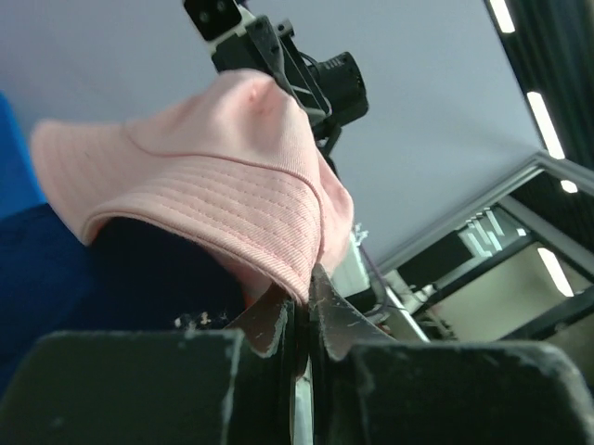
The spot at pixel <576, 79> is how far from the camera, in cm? 258 centimeters.
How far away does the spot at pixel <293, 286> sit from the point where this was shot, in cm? 11 centimeters.
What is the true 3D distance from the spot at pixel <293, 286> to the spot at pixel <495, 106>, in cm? 87 centimeters.
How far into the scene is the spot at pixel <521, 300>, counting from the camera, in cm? 412 centimeters.
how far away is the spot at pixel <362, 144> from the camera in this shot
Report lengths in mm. 813 millimeters.
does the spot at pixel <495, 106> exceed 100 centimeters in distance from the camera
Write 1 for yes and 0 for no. 0
